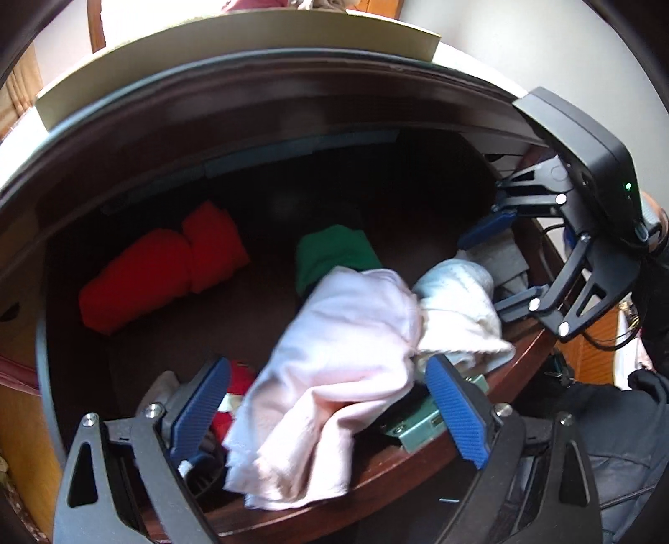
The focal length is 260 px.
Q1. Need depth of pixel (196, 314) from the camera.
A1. Maybe 21.1 cm.

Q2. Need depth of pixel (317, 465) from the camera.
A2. Maybe 8.2 cm.

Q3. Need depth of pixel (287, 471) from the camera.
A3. Maybe 7.7 cm.

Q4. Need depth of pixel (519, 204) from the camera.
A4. Maybe 12.9 cm.

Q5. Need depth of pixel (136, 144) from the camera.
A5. Maybe 8.4 cm.

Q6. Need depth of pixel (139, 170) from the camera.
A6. Maybe 9.9 cm.

